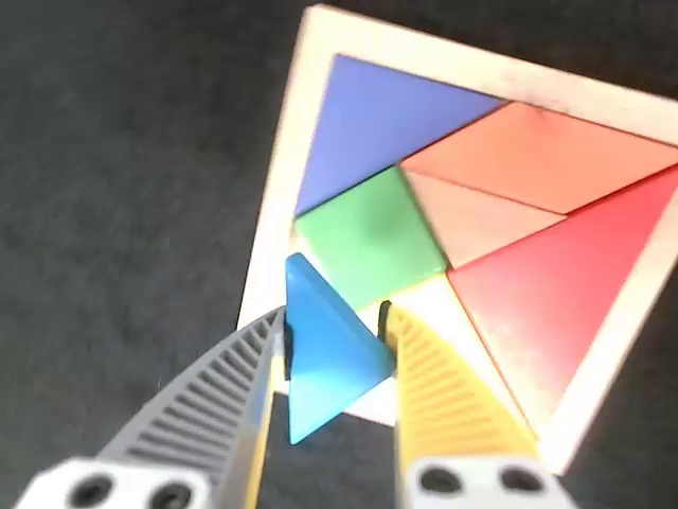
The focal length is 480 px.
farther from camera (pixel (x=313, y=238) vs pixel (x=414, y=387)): Pixel (x=313, y=238)
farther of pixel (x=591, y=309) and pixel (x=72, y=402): Pixel (x=72, y=402)
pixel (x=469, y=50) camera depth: 133 millimeters
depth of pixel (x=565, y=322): 152 millimeters
